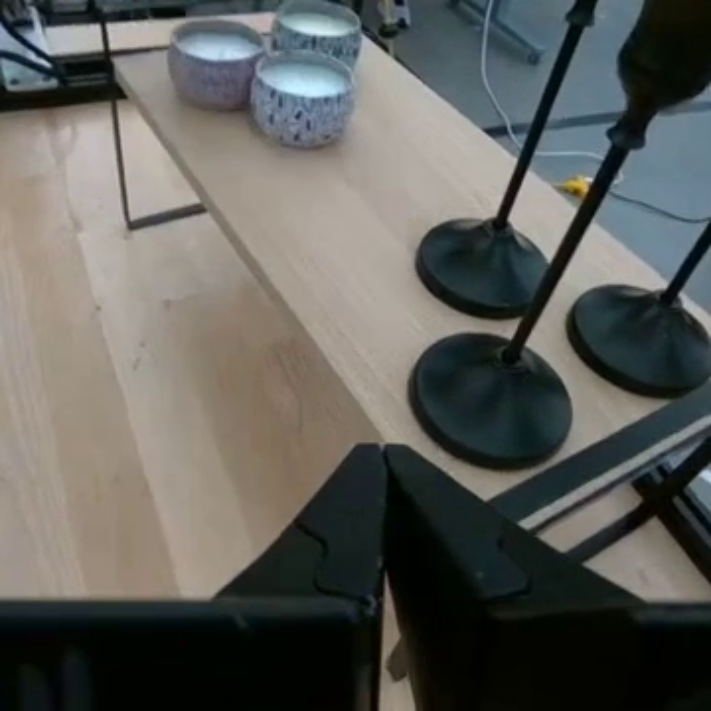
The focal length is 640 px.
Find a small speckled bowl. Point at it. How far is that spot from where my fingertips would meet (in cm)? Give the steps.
Where the fingertips would meet: at (377, 466), depth: about 10.9 cm
Small speckled bowl: at (218, 46), depth: about 39.5 cm
Ahead = object depth - fingertip depth = 39.5 - 10.9 = 28.6 cm
Right of the fingertips: about -7.1 cm
Down from the fingertips: about -21.2 cm
Straight-line distance = sqrt(ahead^2 + right^2 + down^2) = sqrt(28.6^2 + (-7.1)^2 + (-21.2)^2) = 36.3 cm
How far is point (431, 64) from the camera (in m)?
2.74
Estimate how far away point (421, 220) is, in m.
0.35
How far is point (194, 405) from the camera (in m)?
0.43
